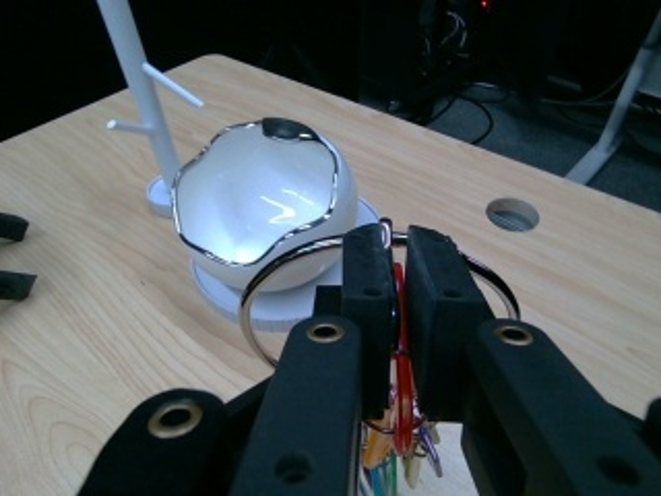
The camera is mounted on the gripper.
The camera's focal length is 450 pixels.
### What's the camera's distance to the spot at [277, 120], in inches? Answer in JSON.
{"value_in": 13}

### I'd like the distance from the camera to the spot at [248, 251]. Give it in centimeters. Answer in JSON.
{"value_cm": 31}

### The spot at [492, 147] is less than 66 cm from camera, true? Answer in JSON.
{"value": false}

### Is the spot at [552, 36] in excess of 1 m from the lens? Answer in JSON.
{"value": true}

